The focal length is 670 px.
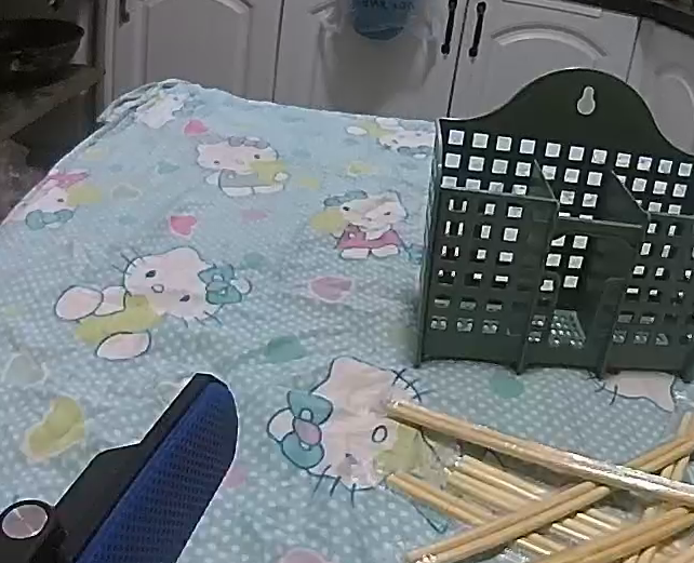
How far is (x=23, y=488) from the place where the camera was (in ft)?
0.839

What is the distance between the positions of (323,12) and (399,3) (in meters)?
0.197

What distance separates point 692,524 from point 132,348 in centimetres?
29.1

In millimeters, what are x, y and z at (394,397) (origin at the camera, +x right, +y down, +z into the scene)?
(23, 59, 337)

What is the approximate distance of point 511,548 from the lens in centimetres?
25.5

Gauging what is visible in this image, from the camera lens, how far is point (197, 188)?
53.9 cm

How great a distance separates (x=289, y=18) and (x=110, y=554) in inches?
56.36

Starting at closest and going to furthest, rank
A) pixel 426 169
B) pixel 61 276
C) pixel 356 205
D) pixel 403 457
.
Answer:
pixel 403 457
pixel 61 276
pixel 356 205
pixel 426 169

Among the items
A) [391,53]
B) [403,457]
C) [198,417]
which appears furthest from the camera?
[391,53]

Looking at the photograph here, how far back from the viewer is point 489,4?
133.2 cm

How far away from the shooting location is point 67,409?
11.93 inches

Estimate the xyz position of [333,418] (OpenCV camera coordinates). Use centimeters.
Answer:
(-0.8, 6.6, 32.1)

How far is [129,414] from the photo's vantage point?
30.6 cm

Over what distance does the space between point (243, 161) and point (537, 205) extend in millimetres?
349

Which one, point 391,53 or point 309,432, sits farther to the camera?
point 391,53

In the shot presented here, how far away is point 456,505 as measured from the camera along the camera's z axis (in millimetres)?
273

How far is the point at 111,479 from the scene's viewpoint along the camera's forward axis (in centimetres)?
8.6

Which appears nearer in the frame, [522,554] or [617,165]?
[522,554]

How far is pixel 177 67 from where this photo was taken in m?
1.436

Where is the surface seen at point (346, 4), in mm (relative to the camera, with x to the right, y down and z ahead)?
(-18, -576, 1321)

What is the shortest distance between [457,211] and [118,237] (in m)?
0.255

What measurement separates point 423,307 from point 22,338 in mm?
226

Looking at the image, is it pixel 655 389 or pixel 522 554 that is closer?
pixel 522 554
